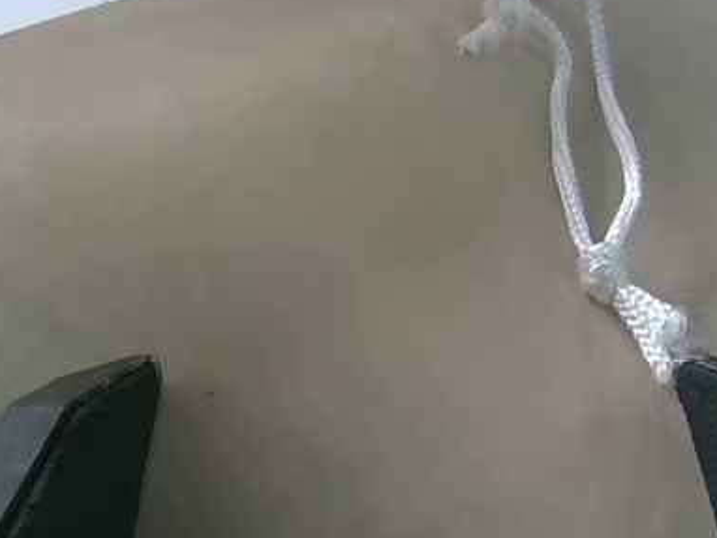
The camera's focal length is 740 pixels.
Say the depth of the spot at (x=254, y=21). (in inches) 5.4 inches.
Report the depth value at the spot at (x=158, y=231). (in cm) 11.2 centimetres.
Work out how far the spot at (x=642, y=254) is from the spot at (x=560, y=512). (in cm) 4.9 centimetres.
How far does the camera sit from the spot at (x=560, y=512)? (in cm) 9.6 centimetres.
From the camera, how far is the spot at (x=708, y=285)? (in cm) 12.5 centimetres.
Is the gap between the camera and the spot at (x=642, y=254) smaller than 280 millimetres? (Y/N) Y.
